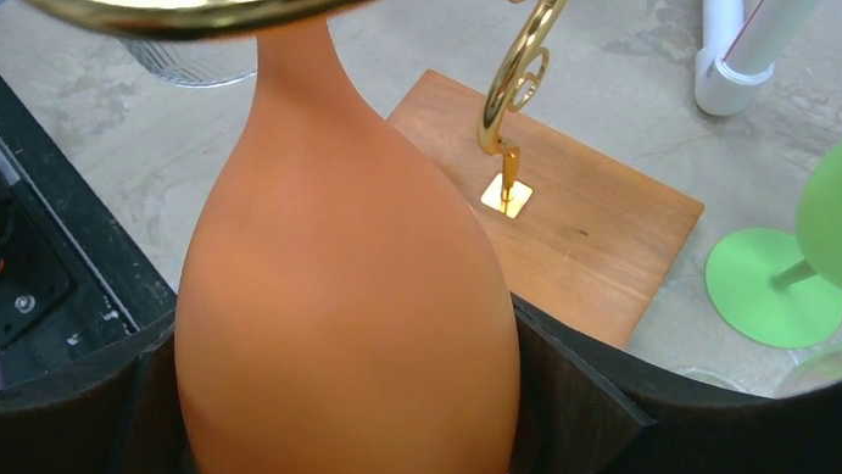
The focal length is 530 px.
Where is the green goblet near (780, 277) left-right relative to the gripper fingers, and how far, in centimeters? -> About 24.9 cm to the right, I think.
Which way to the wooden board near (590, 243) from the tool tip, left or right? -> It's right for the wooden board near (590, 243).
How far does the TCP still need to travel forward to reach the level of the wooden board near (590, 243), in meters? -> 0.123 m in the pointing direction.
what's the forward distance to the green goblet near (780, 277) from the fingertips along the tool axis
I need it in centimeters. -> Close to 9.4 cm.
